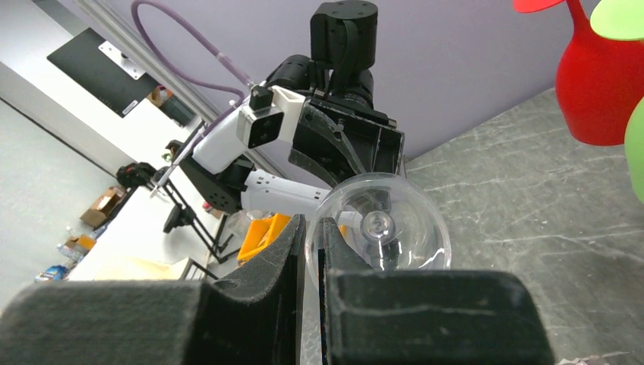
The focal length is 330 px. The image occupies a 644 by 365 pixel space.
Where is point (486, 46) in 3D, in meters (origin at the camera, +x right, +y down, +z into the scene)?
(0.317, -0.270, 0.655)

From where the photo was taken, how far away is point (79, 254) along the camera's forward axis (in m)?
2.45

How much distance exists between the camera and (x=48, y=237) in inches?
96.21

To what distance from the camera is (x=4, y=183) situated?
2.39m

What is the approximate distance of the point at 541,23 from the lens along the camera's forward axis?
2.031 feet

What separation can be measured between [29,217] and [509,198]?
10.320ft

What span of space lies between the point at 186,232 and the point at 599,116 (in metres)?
3.14

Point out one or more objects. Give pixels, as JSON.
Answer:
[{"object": "wine glass", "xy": [396, 229]}]

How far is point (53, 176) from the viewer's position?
2666 millimetres

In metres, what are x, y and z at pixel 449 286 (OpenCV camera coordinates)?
(0.012, 0.011, 0.033)

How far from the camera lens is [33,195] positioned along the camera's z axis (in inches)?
98.11

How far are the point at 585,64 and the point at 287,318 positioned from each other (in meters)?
0.36

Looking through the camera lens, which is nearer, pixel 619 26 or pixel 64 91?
pixel 619 26

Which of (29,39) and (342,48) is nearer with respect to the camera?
(342,48)

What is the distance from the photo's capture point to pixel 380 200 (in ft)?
0.64

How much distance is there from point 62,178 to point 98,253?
84.1cm

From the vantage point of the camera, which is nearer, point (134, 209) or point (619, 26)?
point (619, 26)

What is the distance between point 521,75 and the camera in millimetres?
682
